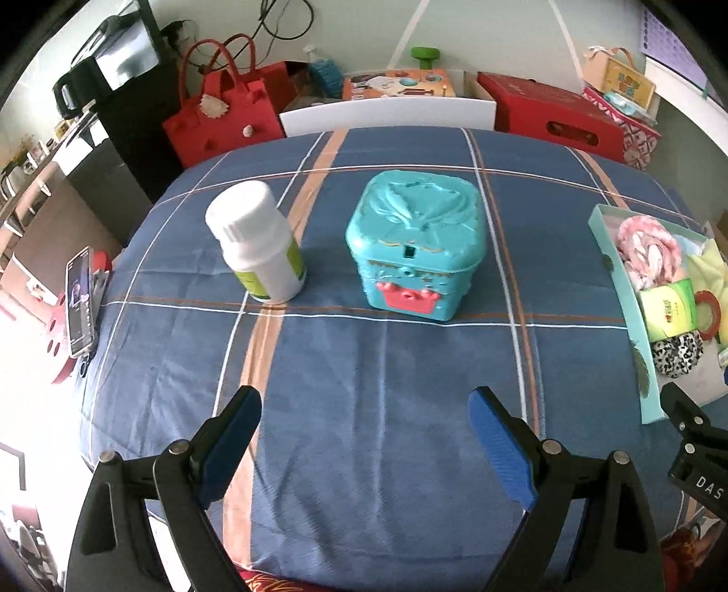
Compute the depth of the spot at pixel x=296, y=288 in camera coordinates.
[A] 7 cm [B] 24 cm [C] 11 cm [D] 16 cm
B
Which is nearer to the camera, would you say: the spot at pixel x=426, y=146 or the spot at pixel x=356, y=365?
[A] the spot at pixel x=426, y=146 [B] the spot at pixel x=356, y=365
B
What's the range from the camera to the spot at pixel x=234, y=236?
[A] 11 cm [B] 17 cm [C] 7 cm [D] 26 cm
B
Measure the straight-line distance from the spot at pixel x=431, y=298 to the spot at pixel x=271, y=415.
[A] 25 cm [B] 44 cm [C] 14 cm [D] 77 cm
C
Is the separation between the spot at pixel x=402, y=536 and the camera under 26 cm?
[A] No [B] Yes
B
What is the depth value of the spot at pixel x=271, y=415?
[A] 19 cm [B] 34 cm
A
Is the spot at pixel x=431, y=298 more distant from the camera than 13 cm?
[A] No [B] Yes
B
